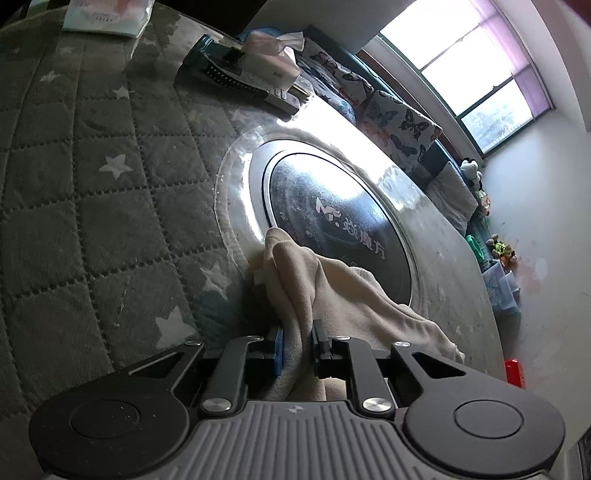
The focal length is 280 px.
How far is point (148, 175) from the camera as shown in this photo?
16.7 centimetres

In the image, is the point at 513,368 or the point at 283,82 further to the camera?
the point at 513,368

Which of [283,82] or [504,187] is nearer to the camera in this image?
[283,82]

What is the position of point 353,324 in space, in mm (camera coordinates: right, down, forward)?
(41, 47, 196)

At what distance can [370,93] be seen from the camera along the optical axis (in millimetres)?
1643

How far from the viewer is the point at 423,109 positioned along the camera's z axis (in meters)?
1.993

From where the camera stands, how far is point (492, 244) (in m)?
2.100

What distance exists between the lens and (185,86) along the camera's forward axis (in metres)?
0.242

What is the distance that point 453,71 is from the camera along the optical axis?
6.629 feet

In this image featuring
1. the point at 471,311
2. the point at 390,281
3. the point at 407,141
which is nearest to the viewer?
the point at 390,281

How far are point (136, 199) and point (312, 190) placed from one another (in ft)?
0.636

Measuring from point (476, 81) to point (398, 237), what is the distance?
307.6 centimetres

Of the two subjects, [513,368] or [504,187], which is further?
[504,187]

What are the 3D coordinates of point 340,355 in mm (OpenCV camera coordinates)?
(17, 38, 104)

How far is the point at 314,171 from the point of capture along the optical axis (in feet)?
1.064

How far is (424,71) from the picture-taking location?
6.903 feet

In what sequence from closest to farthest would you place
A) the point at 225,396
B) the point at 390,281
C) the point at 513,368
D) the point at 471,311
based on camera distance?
1. the point at 225,396
2. the point at 390,281
3. the point at 471,311
4. the point at 513,368

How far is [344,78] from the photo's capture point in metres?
1.540

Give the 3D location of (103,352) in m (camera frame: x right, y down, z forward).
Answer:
(-0.095, 0.045, 0.105)

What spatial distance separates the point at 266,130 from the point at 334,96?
59.77 inches

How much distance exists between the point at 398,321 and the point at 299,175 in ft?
0.610

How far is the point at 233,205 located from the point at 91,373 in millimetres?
157

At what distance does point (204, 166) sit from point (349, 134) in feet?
1.226
